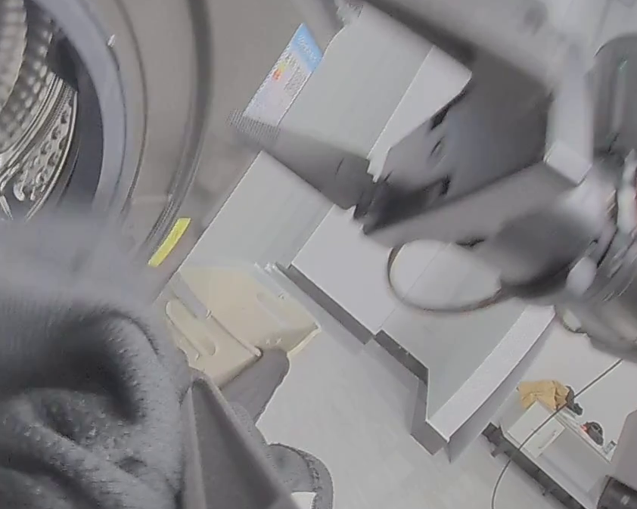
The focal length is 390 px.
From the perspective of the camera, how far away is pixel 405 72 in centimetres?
225.0

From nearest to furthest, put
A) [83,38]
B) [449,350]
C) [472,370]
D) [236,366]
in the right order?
[83,38] → [236,366] → [472,370] → [449,350]

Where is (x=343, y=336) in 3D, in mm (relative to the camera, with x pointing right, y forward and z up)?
(158, 2439, -477)

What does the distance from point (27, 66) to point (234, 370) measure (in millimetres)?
552

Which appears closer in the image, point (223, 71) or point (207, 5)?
point (207, 5)

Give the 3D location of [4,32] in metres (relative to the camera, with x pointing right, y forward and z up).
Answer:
(-0.367, 0.318, 0.266)

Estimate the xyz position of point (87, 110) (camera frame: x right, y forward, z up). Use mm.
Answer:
(-149, 215, 93)

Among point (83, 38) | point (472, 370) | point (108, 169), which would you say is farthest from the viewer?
point (472, 370)

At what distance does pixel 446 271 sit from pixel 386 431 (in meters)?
1.184

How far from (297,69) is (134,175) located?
184mm

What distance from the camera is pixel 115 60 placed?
18.9cm

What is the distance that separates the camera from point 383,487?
1.294 metres

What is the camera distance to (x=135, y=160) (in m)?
0.263

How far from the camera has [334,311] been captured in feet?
8.568

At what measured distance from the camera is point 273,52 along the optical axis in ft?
0.987

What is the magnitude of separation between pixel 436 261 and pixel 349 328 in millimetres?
663

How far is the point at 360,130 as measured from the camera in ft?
7.191

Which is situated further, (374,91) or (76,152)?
(374,91)

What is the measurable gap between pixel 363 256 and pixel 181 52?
2.367 meters

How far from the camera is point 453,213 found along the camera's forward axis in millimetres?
126

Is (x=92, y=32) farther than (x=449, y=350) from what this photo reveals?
No

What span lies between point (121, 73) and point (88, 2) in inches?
2.11

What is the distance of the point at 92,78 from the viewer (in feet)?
0.602
